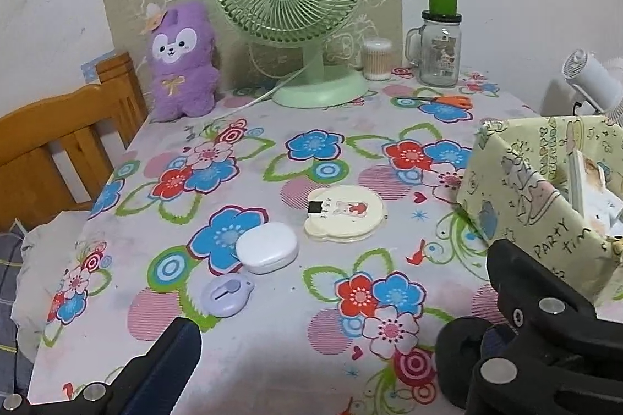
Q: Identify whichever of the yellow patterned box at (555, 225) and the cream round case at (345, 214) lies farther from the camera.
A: cream round case
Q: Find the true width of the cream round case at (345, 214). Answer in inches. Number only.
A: 2.9
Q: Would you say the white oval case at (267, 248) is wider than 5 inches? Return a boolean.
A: false
